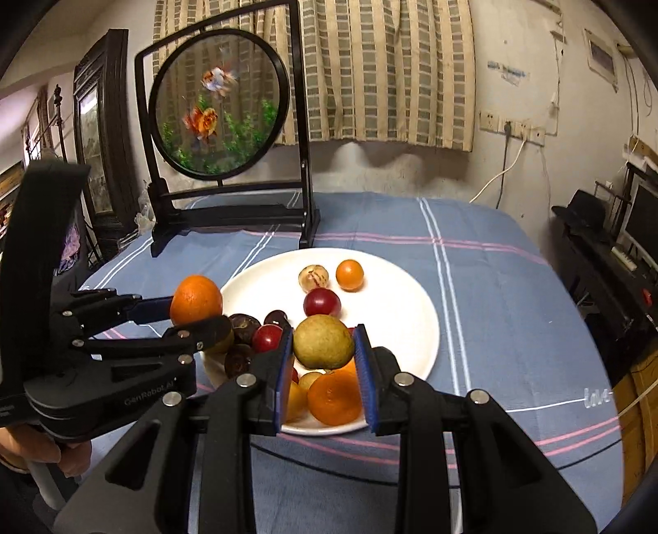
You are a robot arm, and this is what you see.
Measure the width of the smaller orange fruit @ (350, 271) from the image. Answer in cm. Number only. -> 3.6
In this picture, how far from the camera is the smaller orange fruit @ (350, 271) (cm)? Number only. -> 31.3
